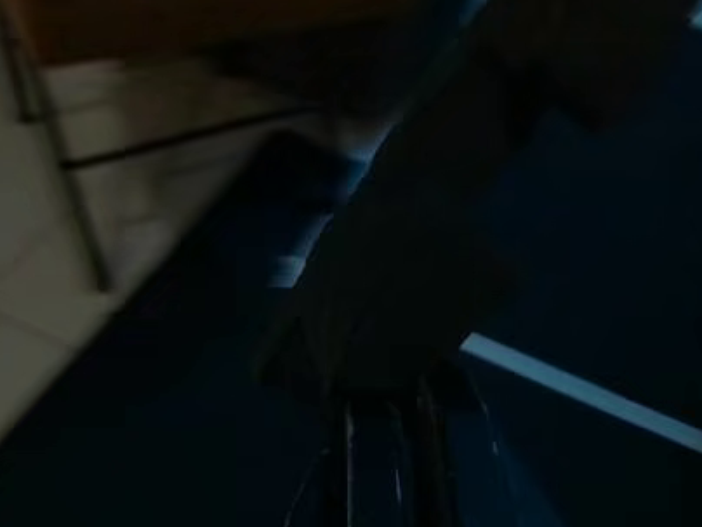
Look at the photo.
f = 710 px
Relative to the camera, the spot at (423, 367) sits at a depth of 0.091 m.
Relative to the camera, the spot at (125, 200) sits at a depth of 1.021 m.
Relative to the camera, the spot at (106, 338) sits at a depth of 0.860 m.
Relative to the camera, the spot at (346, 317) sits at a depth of 0.088 m.
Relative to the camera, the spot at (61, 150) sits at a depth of 0.862 m.
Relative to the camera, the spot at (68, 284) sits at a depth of 0.910 m.
